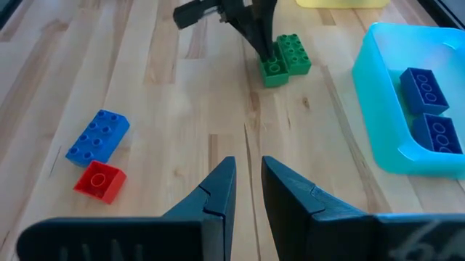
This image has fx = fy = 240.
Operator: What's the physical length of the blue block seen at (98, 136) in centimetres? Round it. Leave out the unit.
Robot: 6
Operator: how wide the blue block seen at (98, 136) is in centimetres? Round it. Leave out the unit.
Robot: 4
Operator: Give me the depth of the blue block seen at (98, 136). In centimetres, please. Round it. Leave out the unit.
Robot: 25
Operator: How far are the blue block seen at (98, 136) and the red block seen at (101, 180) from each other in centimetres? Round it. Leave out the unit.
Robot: 5
